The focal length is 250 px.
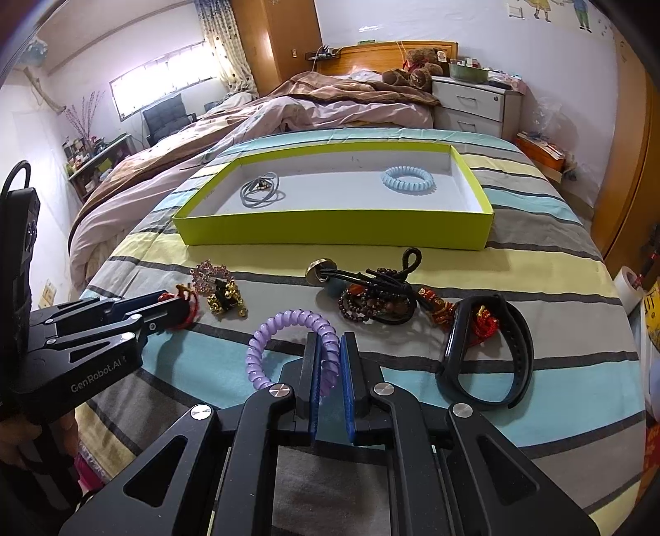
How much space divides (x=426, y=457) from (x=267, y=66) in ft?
9.17

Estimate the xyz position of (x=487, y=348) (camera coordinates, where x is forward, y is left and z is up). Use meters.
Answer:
(0.119, -0.090, -0.040)

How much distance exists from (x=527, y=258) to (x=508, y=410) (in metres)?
0.12

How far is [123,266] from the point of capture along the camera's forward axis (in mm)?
227

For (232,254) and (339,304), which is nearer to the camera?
(339,304)

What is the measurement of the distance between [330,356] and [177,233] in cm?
23.7

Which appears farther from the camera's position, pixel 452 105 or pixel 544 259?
pixel 452 105

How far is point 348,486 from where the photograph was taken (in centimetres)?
8.4

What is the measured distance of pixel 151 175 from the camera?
0.65 metres

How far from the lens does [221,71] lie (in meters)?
1.93

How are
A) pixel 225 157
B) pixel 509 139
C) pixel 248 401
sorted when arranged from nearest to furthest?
pixel 248 401
pixel 225 157
pixel 509 139

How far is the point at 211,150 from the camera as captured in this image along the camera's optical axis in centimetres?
63.5

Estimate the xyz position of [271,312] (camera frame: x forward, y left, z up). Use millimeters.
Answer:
(162, 37, -23)

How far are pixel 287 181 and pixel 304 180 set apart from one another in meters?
0.02

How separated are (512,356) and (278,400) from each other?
0.416 ft

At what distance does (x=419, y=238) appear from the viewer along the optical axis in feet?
0.57

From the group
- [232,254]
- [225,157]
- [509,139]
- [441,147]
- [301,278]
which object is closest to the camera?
[301,278]

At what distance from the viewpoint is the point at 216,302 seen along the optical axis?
164mm

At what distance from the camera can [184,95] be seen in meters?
1.91

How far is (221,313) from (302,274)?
0.07 meters

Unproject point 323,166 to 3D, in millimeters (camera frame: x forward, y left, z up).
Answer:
(294, 6, 136)

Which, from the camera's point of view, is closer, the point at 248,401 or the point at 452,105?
the point at 248,401

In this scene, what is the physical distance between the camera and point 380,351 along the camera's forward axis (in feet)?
0.43
